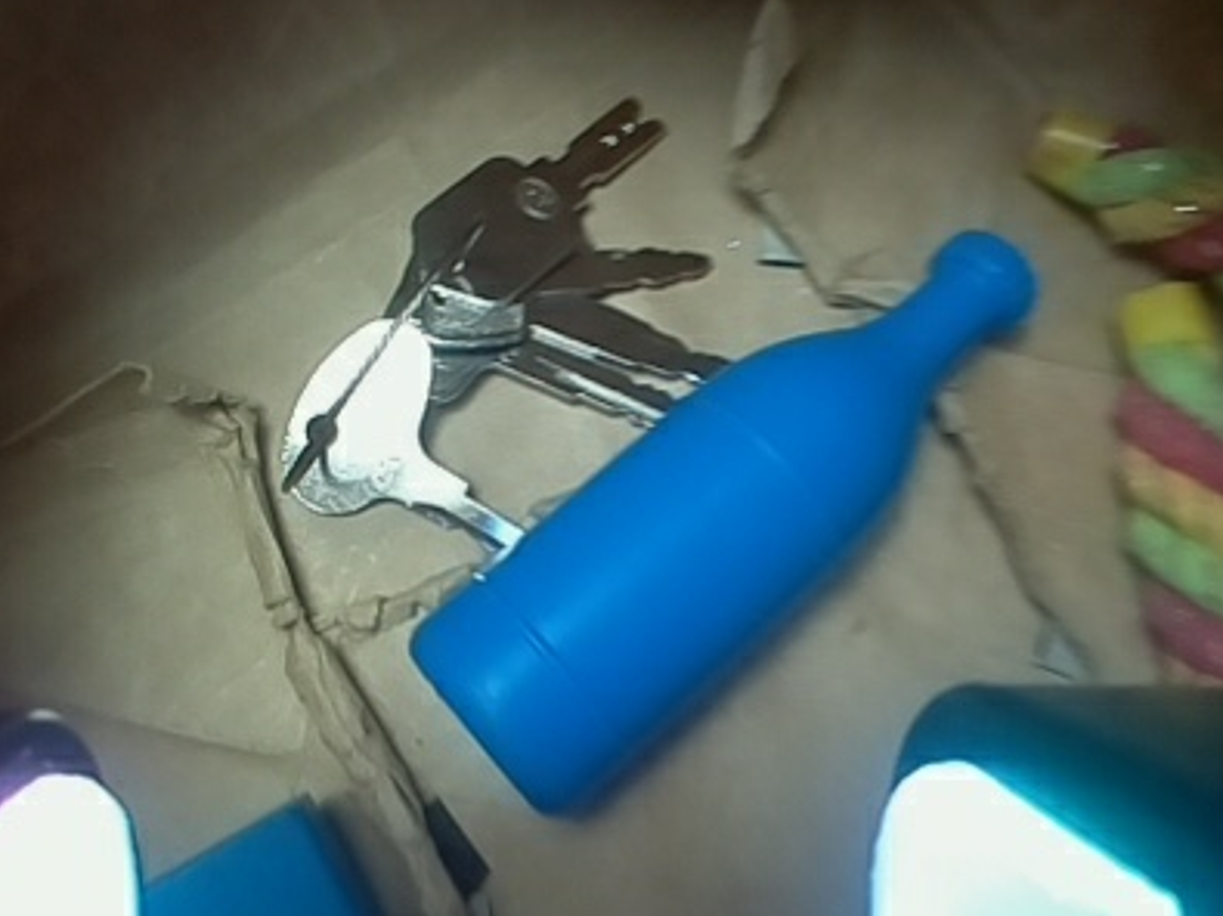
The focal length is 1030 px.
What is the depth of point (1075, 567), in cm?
15.4
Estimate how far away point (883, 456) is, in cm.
14.2
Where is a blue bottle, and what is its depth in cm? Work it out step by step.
Position in the image: (626, 608)
Opposite edges: (673, 409), (822, 583)
Span in pixels = sqrt((822 - 673)**2 + (583 - 409)**2) = 229 px
Real span ~ 3.1 cm
Depth = focal length * real span / span in pixels = 1030 * 3.1 / 229 = 13.9 cm
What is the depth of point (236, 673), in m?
0.158
